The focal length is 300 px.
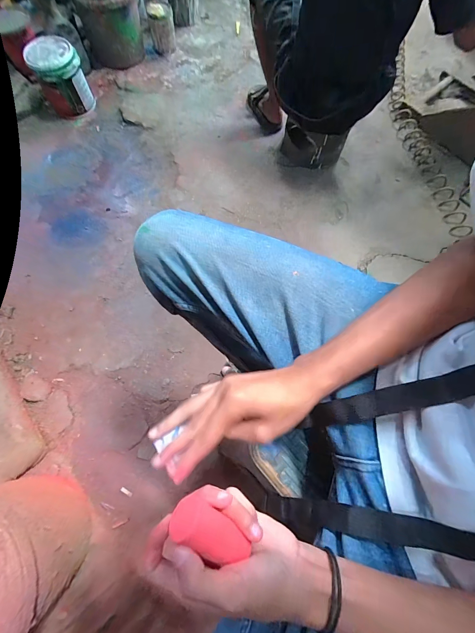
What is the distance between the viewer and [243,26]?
162.9cm

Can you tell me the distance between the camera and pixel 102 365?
0.944m

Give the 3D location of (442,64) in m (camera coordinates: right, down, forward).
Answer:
(1.139, -1.396, 1.670)

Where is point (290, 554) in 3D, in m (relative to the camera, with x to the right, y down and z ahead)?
(0.042, 0.191, 0.241)

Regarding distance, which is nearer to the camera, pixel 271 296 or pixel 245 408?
pixel 245 408

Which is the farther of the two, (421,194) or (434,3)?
(421,194)

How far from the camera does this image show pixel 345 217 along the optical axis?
115.1 centimetres

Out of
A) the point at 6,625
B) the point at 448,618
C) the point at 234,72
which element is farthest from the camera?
the point at 234,72

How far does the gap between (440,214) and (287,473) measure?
121.9 centimetres

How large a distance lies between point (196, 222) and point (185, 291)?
0.083m

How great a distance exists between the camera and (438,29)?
748 millimetres

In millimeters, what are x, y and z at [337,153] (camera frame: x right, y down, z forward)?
(401, -654, 1206)

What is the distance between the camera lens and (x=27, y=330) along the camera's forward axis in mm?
988

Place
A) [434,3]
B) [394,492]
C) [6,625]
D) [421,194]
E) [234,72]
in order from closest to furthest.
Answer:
[394,492], [6,625], [434,3], [421,194], [234,72]

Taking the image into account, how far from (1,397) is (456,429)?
1.026 metres

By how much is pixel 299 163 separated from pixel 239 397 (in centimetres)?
120.8

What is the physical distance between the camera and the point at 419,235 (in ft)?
3.714

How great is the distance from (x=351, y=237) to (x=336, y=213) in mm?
112

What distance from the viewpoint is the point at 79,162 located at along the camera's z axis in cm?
124.6

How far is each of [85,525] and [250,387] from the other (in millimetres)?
725

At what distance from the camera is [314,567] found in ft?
0.776

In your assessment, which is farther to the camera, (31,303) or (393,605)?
(31,303)

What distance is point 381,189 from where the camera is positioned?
3.910 feet
